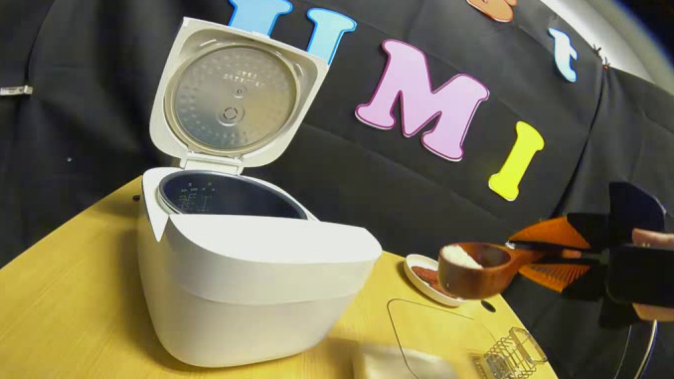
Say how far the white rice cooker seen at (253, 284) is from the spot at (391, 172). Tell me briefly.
70.5cm
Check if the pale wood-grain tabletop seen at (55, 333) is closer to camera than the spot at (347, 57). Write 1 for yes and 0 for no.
1
